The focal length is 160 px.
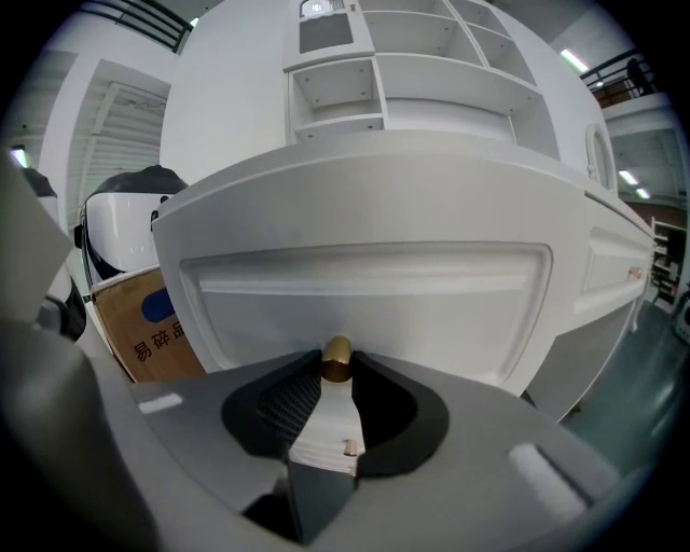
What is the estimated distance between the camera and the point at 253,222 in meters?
0.095

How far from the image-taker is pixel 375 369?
78 millimetres

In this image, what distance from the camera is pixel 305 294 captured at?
0.105 m

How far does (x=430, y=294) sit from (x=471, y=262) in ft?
0.115

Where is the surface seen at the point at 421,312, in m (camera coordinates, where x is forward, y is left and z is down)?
(0.107, -0.055, 0.028)

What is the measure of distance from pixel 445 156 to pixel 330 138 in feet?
0.235

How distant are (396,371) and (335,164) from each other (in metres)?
0.123

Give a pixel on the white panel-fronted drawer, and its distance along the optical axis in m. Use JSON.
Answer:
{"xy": [367, 286], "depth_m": 0.109}

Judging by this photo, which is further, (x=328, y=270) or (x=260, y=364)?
(x=328, y=270)

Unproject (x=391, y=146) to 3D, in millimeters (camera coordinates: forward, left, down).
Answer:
(80, -29, -75)

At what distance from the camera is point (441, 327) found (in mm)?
104

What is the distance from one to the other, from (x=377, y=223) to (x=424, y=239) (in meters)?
0.030

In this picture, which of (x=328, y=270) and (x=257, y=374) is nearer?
(x=257, y=374)

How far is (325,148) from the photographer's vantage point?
0.088m

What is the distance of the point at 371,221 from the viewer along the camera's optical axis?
9.5cm

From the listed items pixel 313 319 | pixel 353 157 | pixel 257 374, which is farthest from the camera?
pixel 313 319

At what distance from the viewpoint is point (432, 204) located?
0.279ft

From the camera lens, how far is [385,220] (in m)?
0.094
